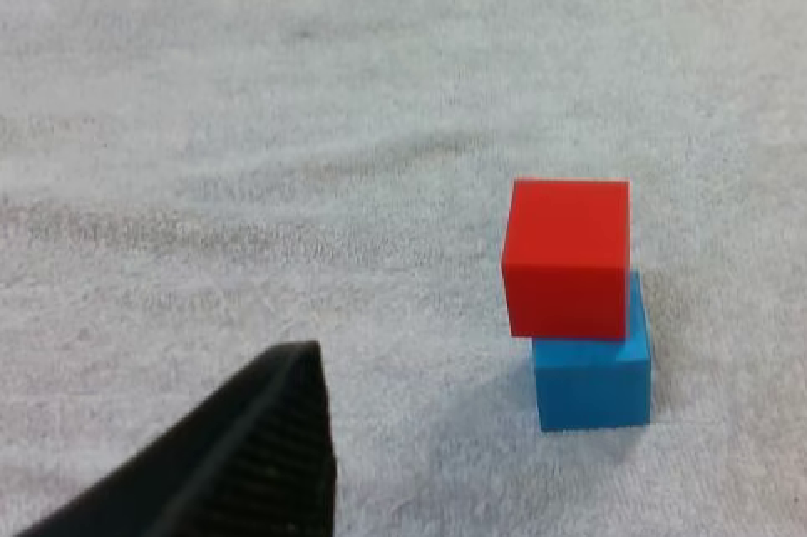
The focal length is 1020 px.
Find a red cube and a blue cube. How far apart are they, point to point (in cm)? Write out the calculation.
Red cube: pixel (568, 258), depth ≈ 30.6 cm
Blue cube: pixel (595, 380), depth ≈ 32.8 cm
Gap across the image ≈ 4.2 cm
Depth gap = 32.8 - 30.6 = 2.2 cm
Straight-line distance = √(gap across the image² + depth gap²) = √(4.2² + 2.2²) = 4.7 cm
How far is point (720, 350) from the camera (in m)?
0.368
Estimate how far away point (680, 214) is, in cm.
41.7
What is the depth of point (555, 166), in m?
0.441
